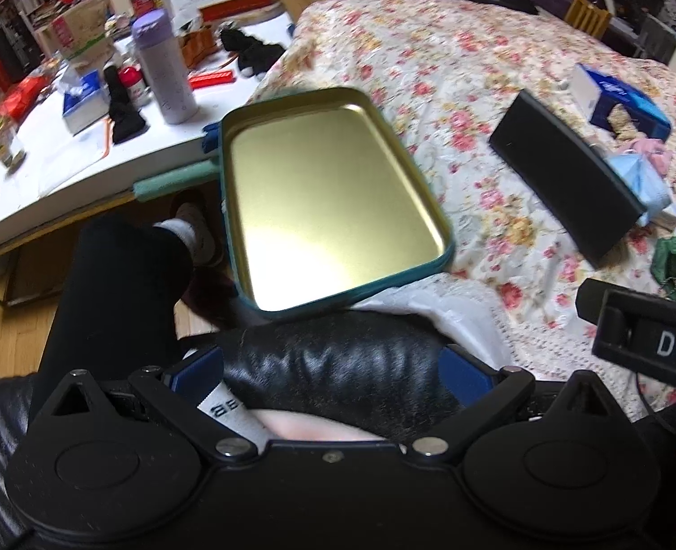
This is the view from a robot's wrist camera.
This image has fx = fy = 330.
Would you say the spot at pixel 140,55 is behind the white bench at pixel 167,146, depth-wise, from the camera's view?
Answer:
No
Is the spot at pixel 81,290 farther from the camera than the spot at pixel 545,81?
Answer:
No
Pick the farther one: the spot at pixel 318,173 or the spot at pixel 372,8. Tell me briefly.
Answer:
It's the spot at pixel 372,8.
What is the depth value of the spot at pixel 611,251? Tell me briefly.
Answer:
231 mm, roughly.
